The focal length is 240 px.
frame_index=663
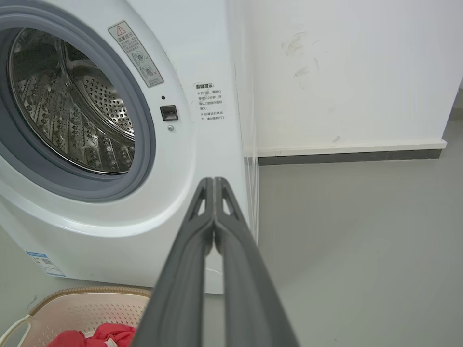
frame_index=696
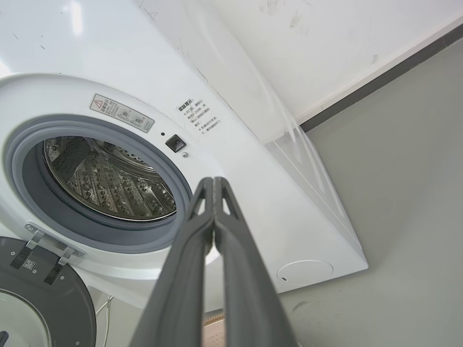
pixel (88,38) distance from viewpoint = 227 millimeters
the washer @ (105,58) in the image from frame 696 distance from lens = 239 millimeters
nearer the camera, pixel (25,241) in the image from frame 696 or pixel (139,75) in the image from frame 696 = pixel (139,75) in the image from frame 696
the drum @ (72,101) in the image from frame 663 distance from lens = 706 millimeters
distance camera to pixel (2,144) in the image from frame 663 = 394 millimeters
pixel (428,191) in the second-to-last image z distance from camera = 795 millimeters
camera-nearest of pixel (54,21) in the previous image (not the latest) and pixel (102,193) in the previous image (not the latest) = pixel (54,21) in the previous image (not the latest)
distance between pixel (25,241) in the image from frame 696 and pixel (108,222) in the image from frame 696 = 173 millimeters
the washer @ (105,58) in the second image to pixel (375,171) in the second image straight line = 682 millimeters
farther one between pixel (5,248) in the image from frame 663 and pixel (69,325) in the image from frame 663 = pixel (5,248) in the image from frame 663
